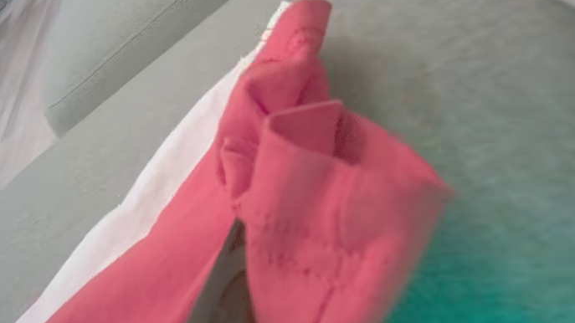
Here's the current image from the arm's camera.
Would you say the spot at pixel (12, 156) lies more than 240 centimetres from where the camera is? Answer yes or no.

no

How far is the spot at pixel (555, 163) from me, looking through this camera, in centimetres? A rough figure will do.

about 10 centimetres

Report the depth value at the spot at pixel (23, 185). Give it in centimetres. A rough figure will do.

about 32 centimetres

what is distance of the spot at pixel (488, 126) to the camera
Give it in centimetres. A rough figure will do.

about 12 centimetres

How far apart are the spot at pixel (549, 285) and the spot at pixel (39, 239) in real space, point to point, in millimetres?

about 260 millimetres

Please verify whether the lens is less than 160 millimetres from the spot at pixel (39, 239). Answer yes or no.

no

